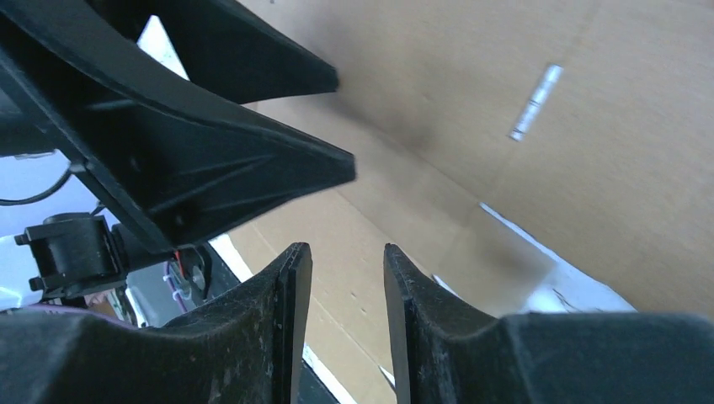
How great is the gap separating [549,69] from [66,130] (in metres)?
0.152

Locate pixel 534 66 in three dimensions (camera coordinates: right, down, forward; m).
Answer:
(0.064, -0.050, 0.133)

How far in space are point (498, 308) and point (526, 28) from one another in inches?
4.62

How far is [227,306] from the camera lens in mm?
81

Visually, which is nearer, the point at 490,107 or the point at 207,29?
the point at 490,107

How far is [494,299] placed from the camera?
167mm

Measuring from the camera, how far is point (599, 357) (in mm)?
31

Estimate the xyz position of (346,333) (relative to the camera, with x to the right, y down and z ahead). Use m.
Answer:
(-0.009, 0.091, 0.257)

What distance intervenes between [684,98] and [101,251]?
47.7 centimetres

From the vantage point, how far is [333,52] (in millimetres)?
201

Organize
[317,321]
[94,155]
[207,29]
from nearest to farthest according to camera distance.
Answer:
[94,155] → [207,29] → [317,321]

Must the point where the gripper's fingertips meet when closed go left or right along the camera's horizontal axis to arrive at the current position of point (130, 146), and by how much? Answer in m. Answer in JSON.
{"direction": "left", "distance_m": 0.068}

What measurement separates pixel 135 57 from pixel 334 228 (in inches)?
6.15

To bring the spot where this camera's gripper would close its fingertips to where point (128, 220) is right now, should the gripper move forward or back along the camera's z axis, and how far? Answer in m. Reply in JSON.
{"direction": "back", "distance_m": 0.024}

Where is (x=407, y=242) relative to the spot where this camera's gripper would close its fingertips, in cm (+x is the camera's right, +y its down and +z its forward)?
(3.1, 0.2, 4.7)

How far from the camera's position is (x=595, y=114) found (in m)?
0.123

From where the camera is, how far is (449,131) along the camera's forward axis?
6.43 inches

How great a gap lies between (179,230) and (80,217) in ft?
1.118

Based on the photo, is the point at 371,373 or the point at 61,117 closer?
the point at 61,117

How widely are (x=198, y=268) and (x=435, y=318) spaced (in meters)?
0.422

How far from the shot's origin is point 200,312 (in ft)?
0.260

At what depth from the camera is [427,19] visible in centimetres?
15.8

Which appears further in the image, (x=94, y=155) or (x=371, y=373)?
(x=371, y=373)

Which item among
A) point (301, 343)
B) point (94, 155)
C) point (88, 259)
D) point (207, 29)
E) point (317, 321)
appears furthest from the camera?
point (88, 259)

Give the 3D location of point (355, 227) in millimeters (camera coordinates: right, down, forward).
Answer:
(-2, 14, 223)

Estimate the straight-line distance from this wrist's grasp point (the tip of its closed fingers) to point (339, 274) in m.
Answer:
0.101

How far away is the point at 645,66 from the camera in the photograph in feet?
0.364
